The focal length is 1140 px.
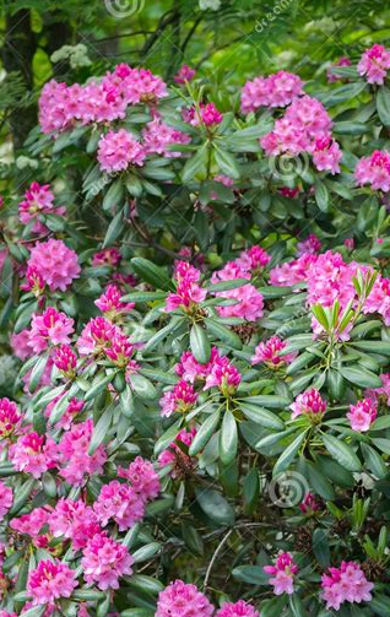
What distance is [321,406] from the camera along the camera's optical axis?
2.40 meters

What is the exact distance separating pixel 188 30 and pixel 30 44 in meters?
0.64

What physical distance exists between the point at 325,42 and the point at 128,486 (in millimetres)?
1970

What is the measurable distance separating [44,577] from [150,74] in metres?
1.49

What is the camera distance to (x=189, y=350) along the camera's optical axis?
107 inches

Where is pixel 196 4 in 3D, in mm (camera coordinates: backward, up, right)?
(-3733, 981, 5)

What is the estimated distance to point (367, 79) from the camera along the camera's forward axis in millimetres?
3303

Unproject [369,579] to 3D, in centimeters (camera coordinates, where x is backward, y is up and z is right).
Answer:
(-262, -63, 40)

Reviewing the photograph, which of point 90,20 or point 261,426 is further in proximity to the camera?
point 90,20

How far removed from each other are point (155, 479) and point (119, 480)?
147 mm

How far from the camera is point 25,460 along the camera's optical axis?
270 centimetres

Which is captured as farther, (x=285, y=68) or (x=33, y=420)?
(x=285, y=68)

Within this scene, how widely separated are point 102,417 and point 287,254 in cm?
91

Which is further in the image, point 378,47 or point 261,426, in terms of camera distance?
point 378,47

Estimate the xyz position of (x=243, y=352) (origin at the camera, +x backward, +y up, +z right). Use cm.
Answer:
(-267, -10, 11)

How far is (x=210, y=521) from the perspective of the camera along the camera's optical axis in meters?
2.65

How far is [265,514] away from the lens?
2880 mm

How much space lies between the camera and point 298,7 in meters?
3.64

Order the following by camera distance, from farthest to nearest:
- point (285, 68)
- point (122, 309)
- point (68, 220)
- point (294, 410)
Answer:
point (285, 68) → point (68, 220) → point (122, 309) → point (294, 410)

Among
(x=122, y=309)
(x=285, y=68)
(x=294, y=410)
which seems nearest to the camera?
(x=294, y=410)

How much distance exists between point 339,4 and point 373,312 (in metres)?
1.76

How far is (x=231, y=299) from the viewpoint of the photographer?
276 centimetres

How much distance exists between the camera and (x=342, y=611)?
255 cm
